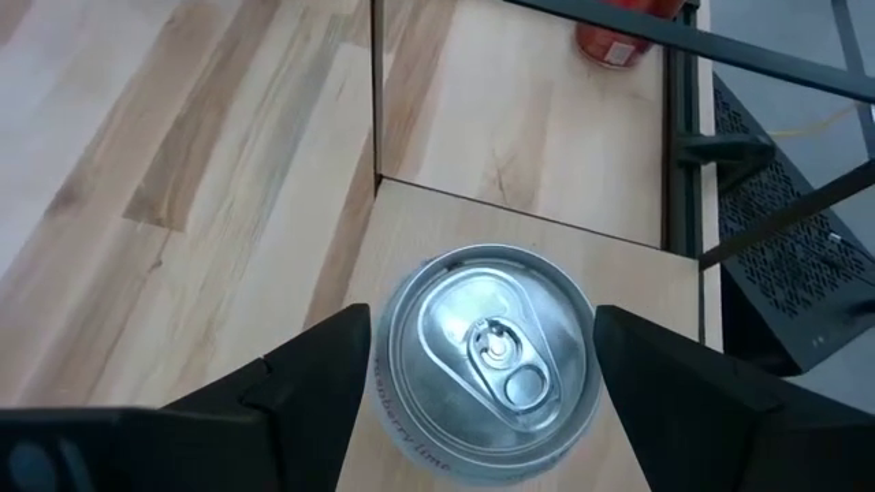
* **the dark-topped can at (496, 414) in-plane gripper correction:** 5 millimetres right / 35 millimetres down
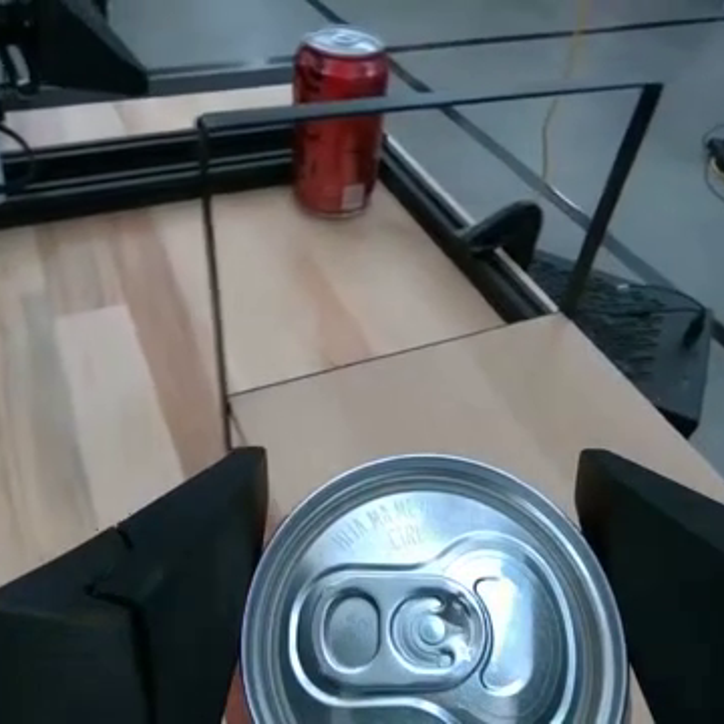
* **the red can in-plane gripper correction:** 26 millimetres left / 92 millimetres up
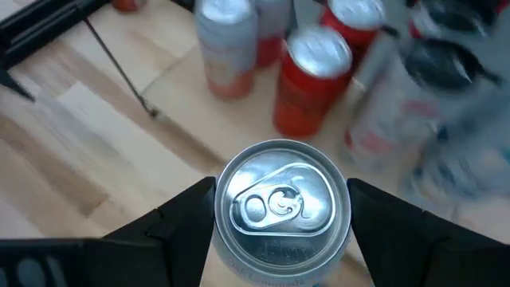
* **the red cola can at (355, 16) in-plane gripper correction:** 82 millimetres right / 85 millimetres up
